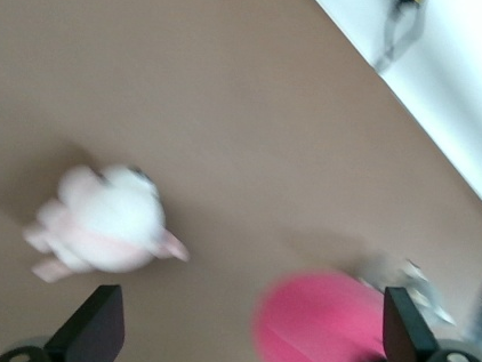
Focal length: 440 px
Along the gripper's pointing direction, would the pale dog toy at <103, 225> lie beyond a 190 millimetres advance?
(A) Yes
(B) No
Answer:
A
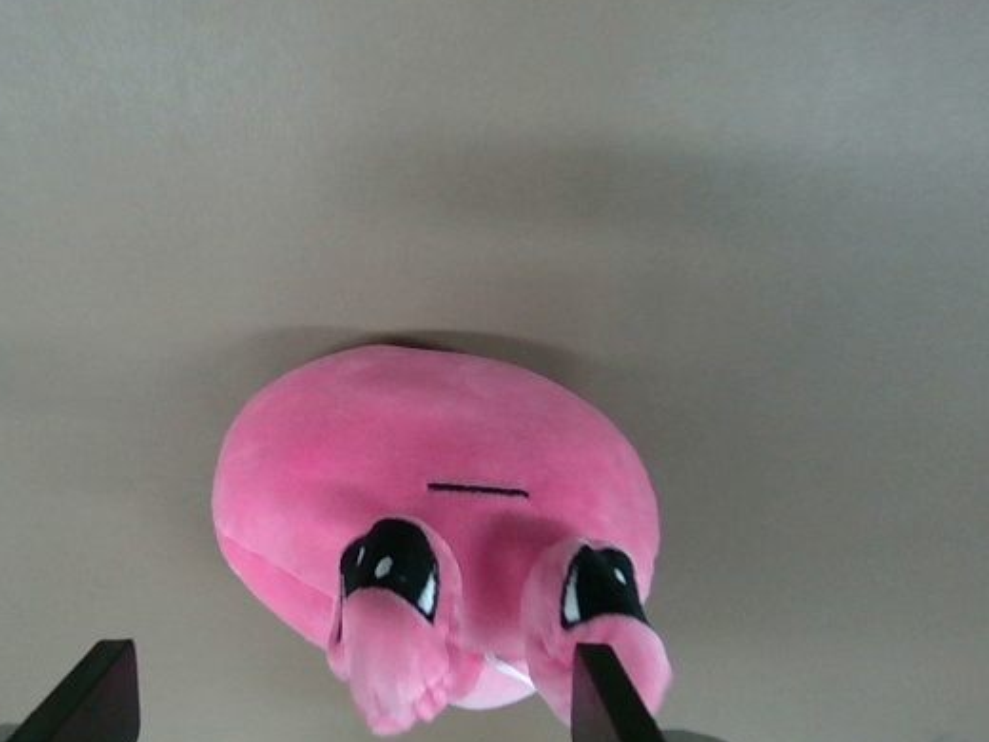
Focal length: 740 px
Along the gripper's pointing direction, would the pink toy at <436, 512> lie beyond a 200 millimetres advance?
(A) Yes
(B) No
Answer:
B
